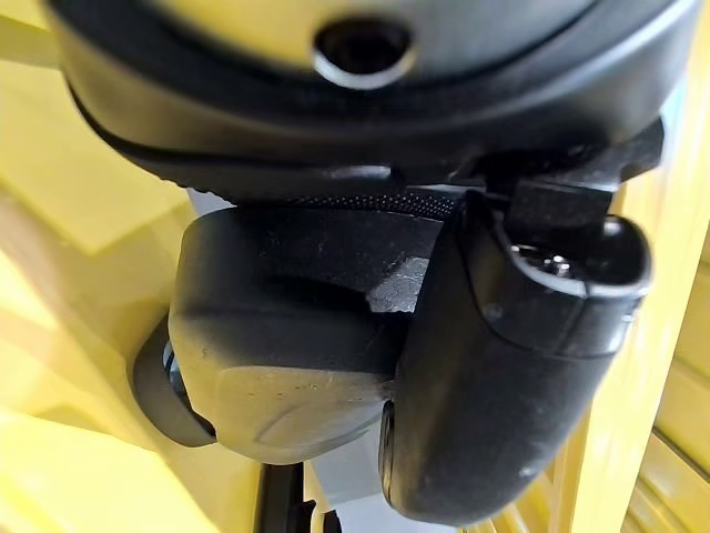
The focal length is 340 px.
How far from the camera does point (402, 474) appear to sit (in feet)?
0.292

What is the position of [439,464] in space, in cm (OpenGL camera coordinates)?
(1.6, -4.4, -8.0)

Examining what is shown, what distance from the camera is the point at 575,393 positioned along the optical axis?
0.221ft

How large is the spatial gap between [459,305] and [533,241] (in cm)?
1.8

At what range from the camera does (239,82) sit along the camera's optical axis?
0.050 meters

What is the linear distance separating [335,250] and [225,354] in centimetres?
3.8

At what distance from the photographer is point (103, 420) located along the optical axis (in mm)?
269

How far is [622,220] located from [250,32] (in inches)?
2.73

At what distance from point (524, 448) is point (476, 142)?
64 millimetres

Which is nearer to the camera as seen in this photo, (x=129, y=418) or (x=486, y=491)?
(x=486, y=491)

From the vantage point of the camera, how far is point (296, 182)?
6.4cm

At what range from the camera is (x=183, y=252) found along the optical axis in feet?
0.299

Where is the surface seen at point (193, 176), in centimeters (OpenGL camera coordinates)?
(-3.4, 2.0, -6.4)

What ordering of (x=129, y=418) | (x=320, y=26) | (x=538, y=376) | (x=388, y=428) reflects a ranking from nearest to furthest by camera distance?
(x=320, y=26) < (x=538, y=376) < (x=388, y=428) < (x=129, y=418)

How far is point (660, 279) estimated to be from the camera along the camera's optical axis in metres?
0.192

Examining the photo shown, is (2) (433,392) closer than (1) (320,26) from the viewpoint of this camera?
No

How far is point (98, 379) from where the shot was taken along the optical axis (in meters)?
0.274

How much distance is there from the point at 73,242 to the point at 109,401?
136 mm

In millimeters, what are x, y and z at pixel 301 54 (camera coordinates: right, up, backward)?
(-10, 32, -47)

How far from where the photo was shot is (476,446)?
0.249 ft

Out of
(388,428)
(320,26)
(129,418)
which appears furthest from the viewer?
(129,418)

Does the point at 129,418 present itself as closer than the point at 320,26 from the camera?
No

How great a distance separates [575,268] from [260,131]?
57mm
